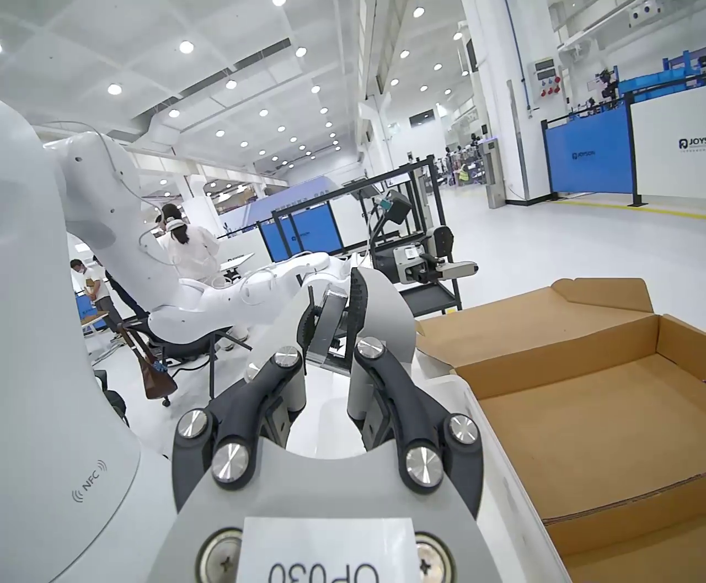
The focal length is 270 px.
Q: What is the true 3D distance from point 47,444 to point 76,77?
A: 4744 mm
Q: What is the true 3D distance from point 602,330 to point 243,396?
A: 498 mm
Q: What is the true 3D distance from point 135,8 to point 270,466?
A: 4324 mm
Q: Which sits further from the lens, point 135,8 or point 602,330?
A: point 135,8
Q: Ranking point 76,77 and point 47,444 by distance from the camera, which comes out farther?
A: point 76,77
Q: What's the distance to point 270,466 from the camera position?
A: 61 mm
